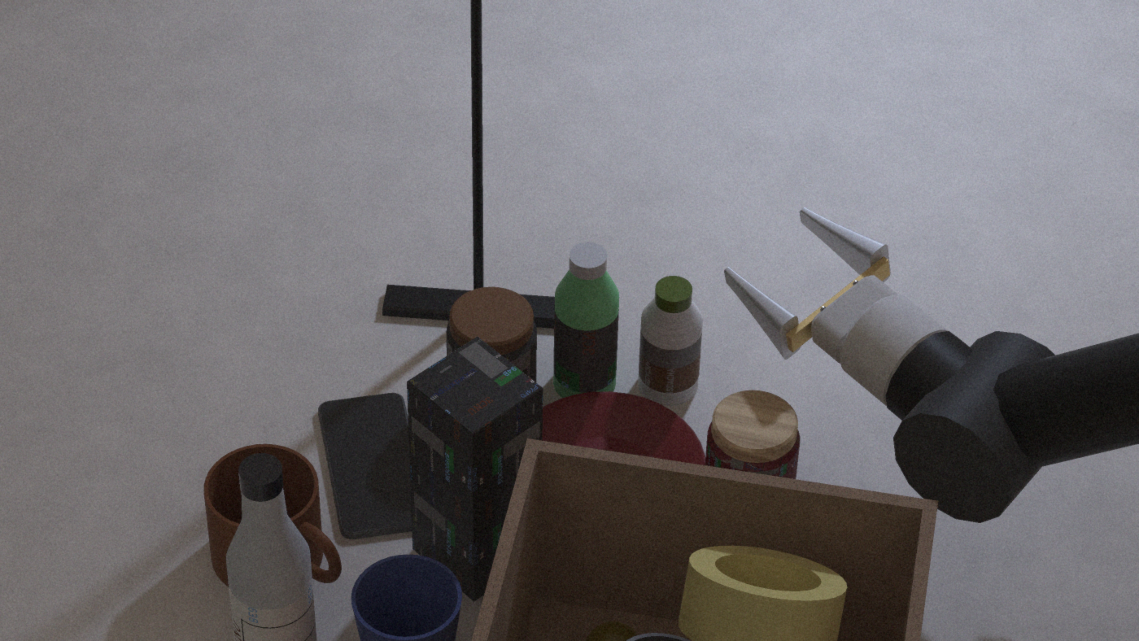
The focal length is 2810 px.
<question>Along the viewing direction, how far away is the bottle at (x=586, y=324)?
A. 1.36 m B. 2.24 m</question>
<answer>B</answer>
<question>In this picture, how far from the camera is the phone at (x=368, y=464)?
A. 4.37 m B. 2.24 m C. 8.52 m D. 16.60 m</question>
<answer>B</answer>
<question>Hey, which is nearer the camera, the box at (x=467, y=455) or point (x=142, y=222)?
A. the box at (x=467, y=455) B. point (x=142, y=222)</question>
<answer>A</answer>
